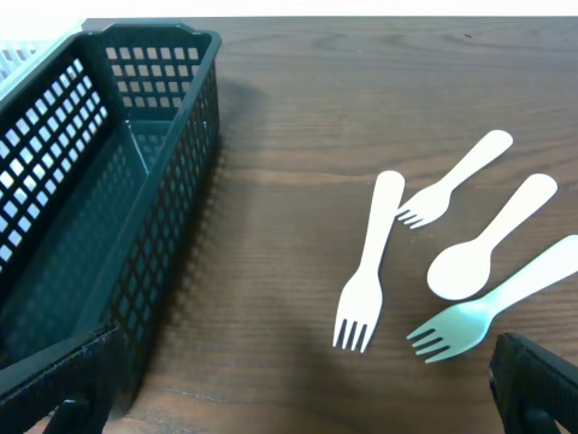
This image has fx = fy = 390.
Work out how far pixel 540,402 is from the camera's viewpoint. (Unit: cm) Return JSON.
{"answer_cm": 7.5}
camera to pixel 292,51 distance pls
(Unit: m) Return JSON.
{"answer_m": 0.470}
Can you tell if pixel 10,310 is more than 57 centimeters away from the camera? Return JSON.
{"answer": false}
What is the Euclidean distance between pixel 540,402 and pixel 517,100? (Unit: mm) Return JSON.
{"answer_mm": 389}
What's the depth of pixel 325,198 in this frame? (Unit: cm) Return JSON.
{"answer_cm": 30.3}
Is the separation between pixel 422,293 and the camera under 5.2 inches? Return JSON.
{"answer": false}
